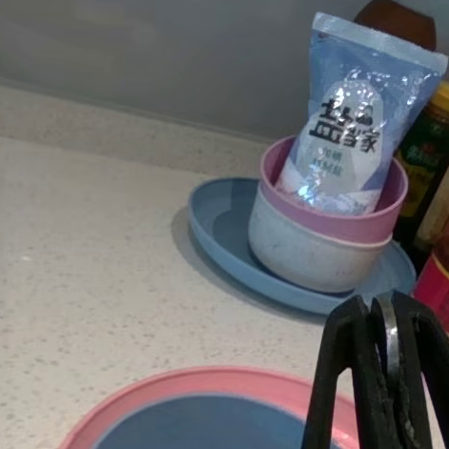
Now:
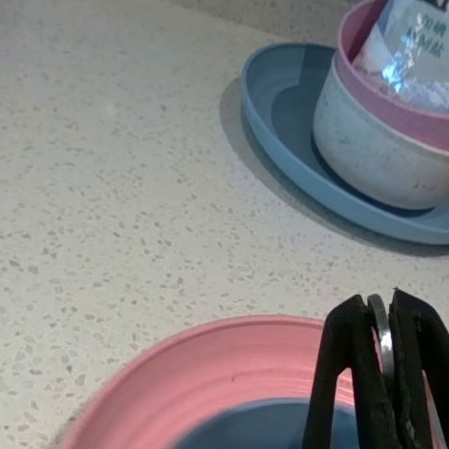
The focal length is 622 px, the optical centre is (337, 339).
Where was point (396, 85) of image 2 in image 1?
[310, 199]
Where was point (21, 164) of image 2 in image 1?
[27, 289]
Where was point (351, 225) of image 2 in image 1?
[291, 309]
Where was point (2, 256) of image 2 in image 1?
[28, 356]
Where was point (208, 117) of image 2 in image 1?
[164, 241]
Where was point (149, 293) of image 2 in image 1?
[144, 372]
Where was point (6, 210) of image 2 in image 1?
[23, 323]
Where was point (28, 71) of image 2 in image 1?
[17, 221]
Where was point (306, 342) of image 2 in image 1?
[274, 388]
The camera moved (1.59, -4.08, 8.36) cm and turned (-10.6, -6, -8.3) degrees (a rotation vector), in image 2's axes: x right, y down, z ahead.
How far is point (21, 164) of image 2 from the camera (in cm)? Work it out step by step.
Same point in image 1: (27, 289)
Lens distortion: small
With the camera's turn undone = (27, 289) rotated by (10.6, 6, 8.3) degrees = (113, 135)
Shift in x = 113 - 21 = 92 px
Pixels from centre = 113 - 337 = -224 px
Depth = (focal length * move right - pixels from centre * move ahead) / shift = (622 * 1.59 - (-224) * 8.36) / 92 = (988.98 - (-1872.64)) / 92 = 2861.62 / 92 = 31.1 cm
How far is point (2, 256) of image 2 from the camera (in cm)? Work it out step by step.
Same point in image 1: (28, 356)
Lens distortion: small
With the camera's turn undone = (28, 356) rotated by (10.6, 6, 8.3) degrees = (110, 203)
Shift in x = 110 - 2 = 108 px
Pixels from centre = 110 - 337 = -227 px
Depth = (focal length * move right - pixels from centre * move ahead) / shift = (622 * 1.59 - (-227) * 8.36) / 108 = (988.98 - (-1897.72)) / 108 = 2886.7 / 108 = 26.7 cm
